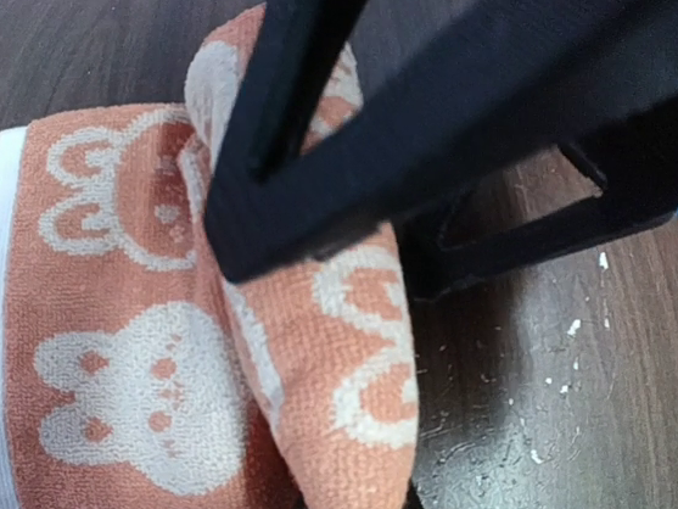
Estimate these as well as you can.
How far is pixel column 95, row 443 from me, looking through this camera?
The camera is 84 mm from pixel column 95, row 443.
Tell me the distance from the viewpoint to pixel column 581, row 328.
Close to 126 mm.
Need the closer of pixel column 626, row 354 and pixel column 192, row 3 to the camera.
Closer: pixel column 626, row 354
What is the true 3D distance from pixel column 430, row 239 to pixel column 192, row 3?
Around 159 mm.
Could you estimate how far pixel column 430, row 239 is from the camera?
Somewhere near 111 mm.
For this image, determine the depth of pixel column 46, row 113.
I'd say 135 mm.
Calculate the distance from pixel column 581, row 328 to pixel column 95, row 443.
156 mm
